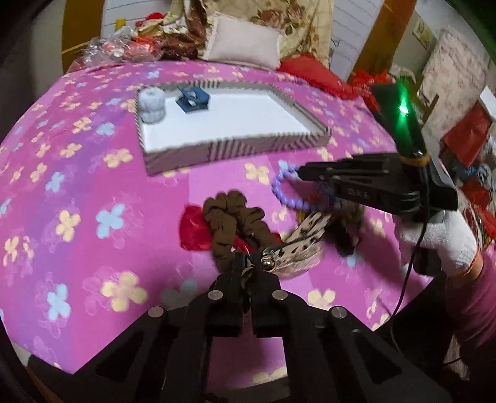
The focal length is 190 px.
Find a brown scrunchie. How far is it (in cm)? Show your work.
Pixel: (226, 213)
Edges: (212, 236), (264, 214)
Apparent span = sqrt((264 - 212)**2 + (236 - 214)**2) = 56 px
True span ~ 4.9 cm
Distance = focal length * true span / apparent span = 190 * 4.9 / 56 = 16.6 cm
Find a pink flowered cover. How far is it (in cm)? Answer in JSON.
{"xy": [90, 238], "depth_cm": 14.5}
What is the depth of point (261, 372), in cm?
12.0
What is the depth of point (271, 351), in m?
0.133
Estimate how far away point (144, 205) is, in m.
0.185
